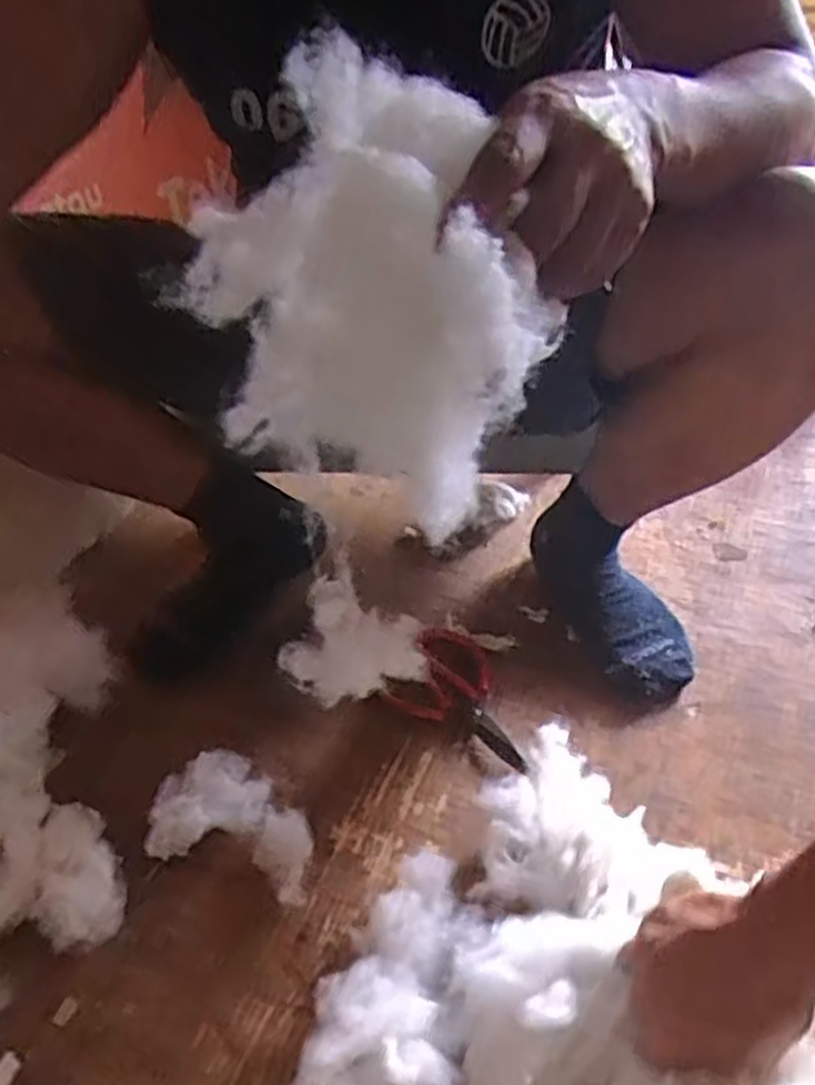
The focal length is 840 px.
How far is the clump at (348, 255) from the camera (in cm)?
38.3
